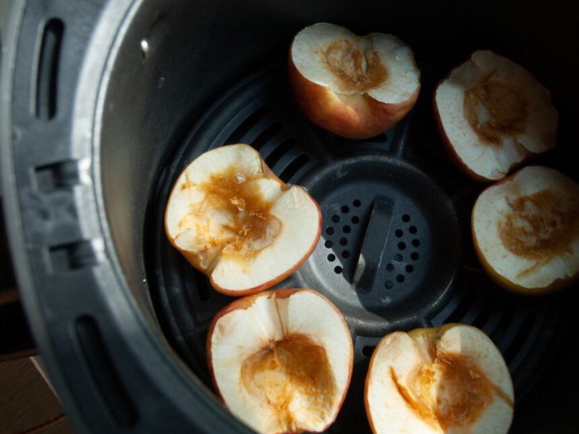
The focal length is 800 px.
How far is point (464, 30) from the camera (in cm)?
39.0
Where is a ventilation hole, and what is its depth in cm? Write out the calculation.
Position in the image: (105, 372)
Opposite edges: (80, 317), (131, 427)
Size in the image = sqrt((131 - 80)^2 + (427 - 317)^2) = 121 px
Real size: about 4.2 cm
Distance = focal length * real size / size in the image = 800 * 4.2 / 121 = 27.8 cm
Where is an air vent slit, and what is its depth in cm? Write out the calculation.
Position in the image: (48, 70)
Opposite edges: (44, 120), (54, 19)
Size in the image = sqrt((54 - 44)^2 + (120 - 19)^2) = 101 px
Real size: about 3.6 cm
Distance = focal length * real size / size in the image = 800 * 3.6 / 101 = 28.5 cm
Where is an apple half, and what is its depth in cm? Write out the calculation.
Position in the image: (240, 221)
Opposite edges: (179, 177), (302, 262)
Size in the image = sqrt((302 - 179)^2 + (262 - 177)^2) = 150 px
Real size: about 6.6 cm
Distance = focal length * real size / size in the image = 800 * 6.6 / 150 = 35.2 cm
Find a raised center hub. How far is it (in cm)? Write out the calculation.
Position in the image: (382, 240)
Opposite edges: (361, 156), (402, 324)
Size in the image = sqrt((402 - 361)^2 + (324 - 156)^2) = 173 px
Real size: about 8.4 cm
Distance = focal length * real size / size in the image = 800 * 8.4 / 173 = 38.8 cm
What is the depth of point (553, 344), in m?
0.375
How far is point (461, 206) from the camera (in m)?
0.394
